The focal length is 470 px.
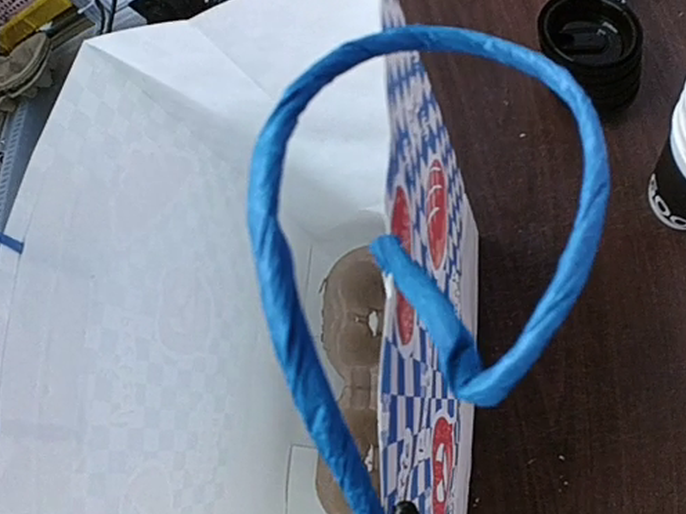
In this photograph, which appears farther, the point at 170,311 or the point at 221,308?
the point at 221,308

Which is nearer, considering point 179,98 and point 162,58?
point 162,58

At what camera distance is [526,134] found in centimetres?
39.7

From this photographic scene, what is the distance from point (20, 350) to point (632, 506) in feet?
1.350

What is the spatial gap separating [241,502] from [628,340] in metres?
0.315

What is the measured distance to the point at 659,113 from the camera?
36.1 centimetres

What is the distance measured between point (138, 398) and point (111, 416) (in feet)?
0.064

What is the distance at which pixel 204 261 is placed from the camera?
25.9cm

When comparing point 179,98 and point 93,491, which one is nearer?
point 93,491

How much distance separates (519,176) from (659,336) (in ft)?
0.603

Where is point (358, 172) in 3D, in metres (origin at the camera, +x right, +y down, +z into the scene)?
(0.010, -0.055, 0.300)

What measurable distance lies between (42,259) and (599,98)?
1.335 ft

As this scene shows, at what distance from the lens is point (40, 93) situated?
679 millimetres

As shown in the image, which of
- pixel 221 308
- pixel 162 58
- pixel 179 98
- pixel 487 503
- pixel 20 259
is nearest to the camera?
pixel 20 259

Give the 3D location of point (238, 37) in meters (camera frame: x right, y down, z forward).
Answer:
(-0.041, -0.084, 0.165)

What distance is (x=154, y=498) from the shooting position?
201 millimetres

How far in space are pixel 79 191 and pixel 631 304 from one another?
0.383m

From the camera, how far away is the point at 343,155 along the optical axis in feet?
0.924

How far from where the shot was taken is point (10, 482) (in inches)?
5.15

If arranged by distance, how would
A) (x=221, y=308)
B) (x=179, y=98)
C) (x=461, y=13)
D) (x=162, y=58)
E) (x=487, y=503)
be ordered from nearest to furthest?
1. (x=162, y=58)
2. (x=179, y=98)
3. (x=221, y=308)
4. (x=487, y=503)
5. (x=461, y=13)

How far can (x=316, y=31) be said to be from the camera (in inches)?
6.15

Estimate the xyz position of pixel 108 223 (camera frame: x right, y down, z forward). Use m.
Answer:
(-0.105, -0.016, 0.192)

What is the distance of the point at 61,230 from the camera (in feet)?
0.557
